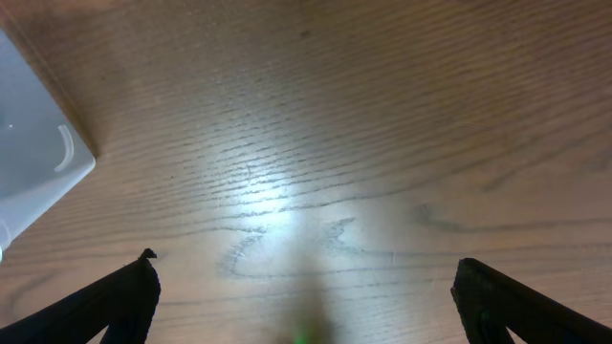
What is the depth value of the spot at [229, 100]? About 20.6 cm.
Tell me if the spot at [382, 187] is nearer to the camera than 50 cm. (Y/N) Y.
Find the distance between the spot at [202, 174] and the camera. About 23.2 cm.
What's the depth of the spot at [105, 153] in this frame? About 22.6 cm.
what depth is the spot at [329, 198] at About 23.7 cm.
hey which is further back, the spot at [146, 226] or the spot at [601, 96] The spot at [146, 226].
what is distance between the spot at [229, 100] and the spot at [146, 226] About 13.2 cm.
